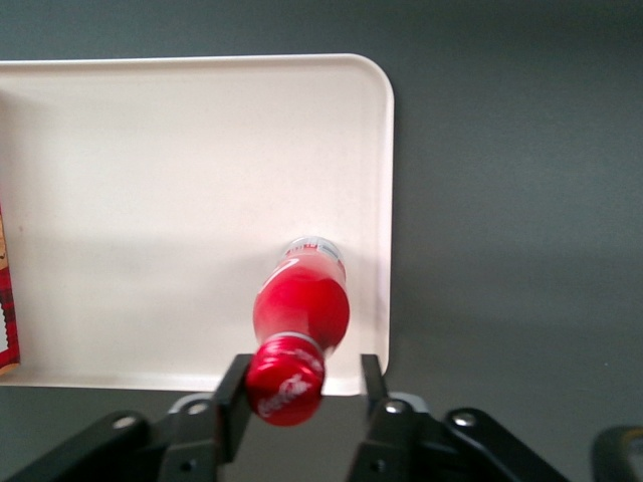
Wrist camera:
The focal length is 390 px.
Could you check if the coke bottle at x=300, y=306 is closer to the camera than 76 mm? no
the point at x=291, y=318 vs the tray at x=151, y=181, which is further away the tray at x=151, y=181
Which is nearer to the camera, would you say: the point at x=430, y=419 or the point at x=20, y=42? the point at x=430, y=419
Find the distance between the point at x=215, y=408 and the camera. approx. 113 mm
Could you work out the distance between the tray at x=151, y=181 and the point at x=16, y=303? approx. 164 mm
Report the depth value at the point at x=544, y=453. approx. 331 mm
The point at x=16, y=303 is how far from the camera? approx. 330 mm
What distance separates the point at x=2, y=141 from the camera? approx. 309 mm
